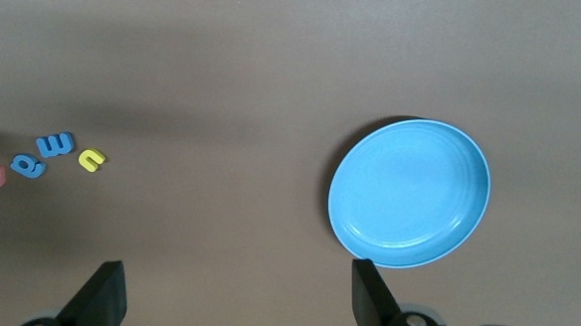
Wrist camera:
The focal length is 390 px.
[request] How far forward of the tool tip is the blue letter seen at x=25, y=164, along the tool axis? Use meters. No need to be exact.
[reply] roughly 0.29 m
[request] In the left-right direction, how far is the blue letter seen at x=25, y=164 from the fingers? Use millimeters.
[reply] left by 267 mm
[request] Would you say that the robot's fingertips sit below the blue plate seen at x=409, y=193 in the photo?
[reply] yes
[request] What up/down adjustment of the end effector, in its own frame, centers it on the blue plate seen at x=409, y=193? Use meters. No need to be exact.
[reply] down by 0.06 m
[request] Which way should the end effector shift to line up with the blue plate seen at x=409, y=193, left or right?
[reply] right
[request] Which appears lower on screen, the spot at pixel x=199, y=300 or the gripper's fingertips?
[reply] the spot at pixel x=199, y=300
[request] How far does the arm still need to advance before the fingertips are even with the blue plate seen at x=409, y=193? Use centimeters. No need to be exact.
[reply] roughly 31 cm
